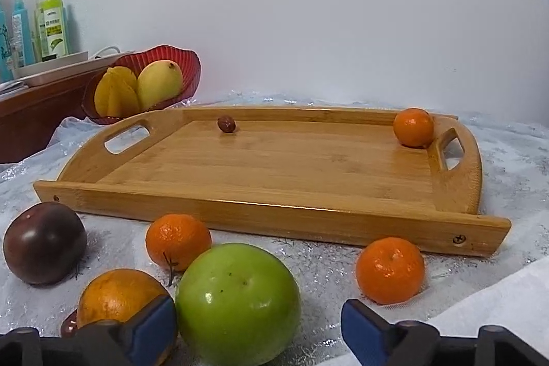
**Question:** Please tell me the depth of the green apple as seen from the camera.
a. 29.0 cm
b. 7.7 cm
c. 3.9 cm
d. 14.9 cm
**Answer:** d

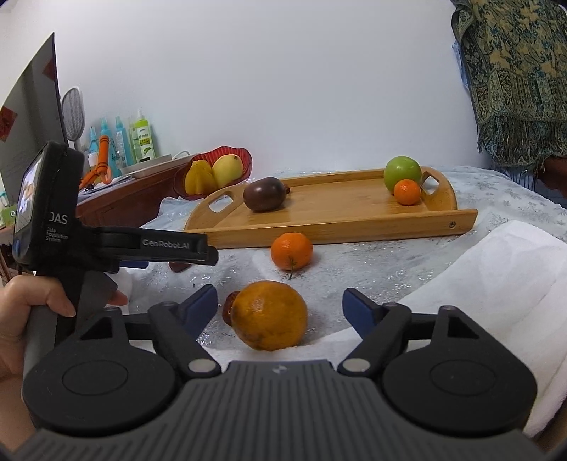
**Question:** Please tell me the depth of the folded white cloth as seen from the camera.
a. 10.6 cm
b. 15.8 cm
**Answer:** b

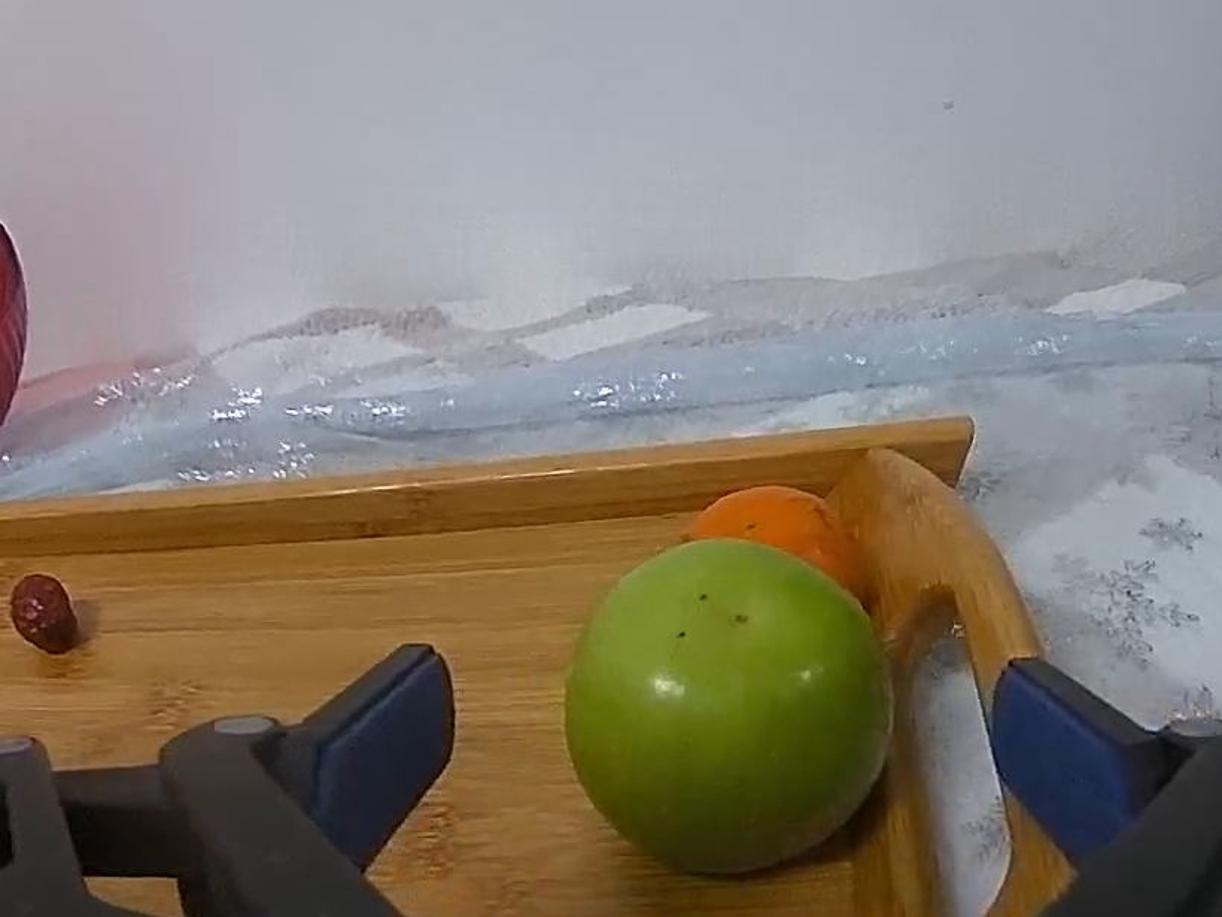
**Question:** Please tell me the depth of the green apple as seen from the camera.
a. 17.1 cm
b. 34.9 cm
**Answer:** a

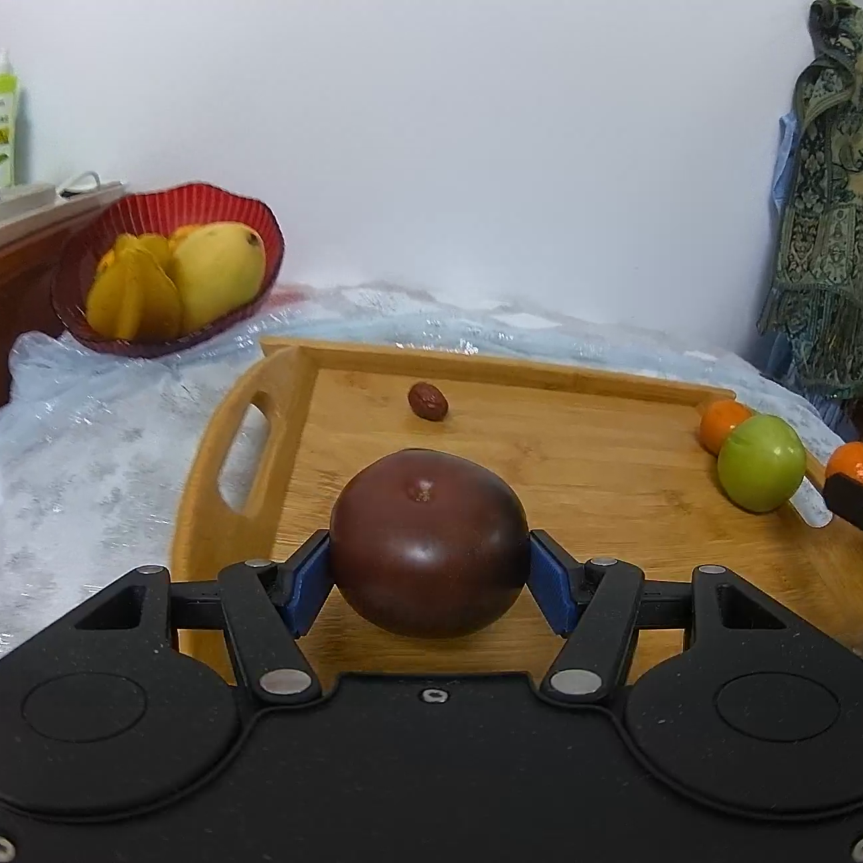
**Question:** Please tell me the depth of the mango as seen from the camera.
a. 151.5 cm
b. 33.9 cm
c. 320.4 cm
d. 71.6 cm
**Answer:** b

